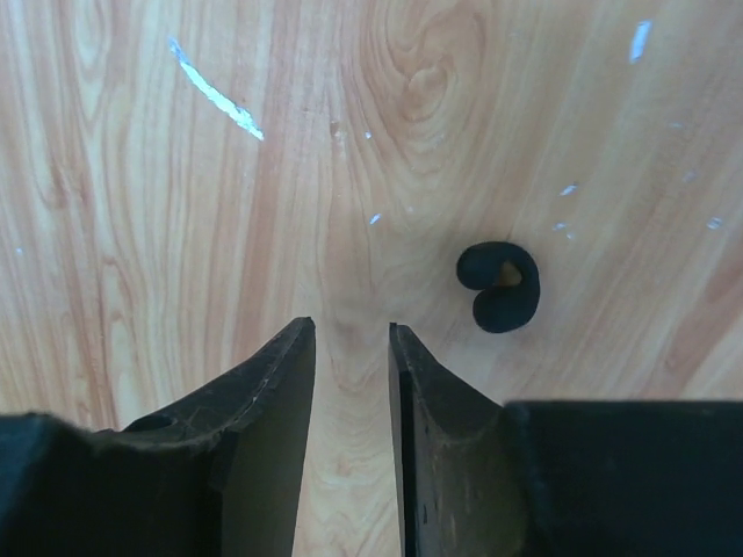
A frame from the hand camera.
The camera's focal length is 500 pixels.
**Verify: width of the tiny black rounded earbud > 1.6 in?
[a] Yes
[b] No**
[b] No

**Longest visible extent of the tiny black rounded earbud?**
1.0 in

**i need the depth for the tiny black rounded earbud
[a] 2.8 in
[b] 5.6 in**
[b] 5.6 in

